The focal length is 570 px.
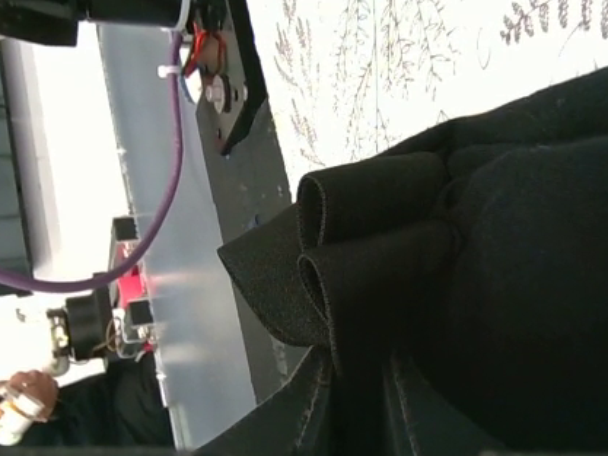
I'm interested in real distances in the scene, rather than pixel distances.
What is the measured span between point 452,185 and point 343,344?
0.04 meters

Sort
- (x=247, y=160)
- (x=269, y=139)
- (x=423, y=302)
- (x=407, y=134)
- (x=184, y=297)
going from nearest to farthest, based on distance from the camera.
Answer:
1. (x=423, y=302)
2. (x=407, y=134)
3. (x=269, y=139)
4. (x=247, y=160)
5. (x=184, y=297)

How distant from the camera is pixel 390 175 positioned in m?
0.13

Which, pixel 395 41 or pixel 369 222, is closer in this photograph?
pixel 369 222

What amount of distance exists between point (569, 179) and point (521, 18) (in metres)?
0.05

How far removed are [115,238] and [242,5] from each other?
52.8cm

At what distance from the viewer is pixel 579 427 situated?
0.304 ft

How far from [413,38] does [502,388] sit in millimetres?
99

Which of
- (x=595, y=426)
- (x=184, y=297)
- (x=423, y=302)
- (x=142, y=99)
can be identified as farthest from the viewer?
(x=142, y=99)

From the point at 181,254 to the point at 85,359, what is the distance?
0.55 m

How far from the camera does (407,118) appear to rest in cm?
16.5

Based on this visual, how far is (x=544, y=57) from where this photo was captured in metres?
0.12

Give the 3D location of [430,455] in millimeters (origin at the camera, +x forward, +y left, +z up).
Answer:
(71, -16, -30)

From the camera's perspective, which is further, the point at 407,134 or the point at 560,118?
the point at 407,134

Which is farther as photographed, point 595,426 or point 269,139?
point 269,139

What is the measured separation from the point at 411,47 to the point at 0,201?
232.8 cm

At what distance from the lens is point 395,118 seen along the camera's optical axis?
17.1cm

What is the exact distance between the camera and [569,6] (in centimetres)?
11.0

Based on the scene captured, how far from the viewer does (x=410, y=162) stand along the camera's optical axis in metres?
0.13

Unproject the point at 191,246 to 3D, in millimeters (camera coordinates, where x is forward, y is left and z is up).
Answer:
(453, 85, -15)

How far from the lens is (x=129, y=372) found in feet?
3.37

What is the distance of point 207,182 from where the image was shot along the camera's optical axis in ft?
1.27

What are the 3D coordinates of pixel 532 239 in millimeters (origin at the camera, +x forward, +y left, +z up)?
(101, -42, -2)
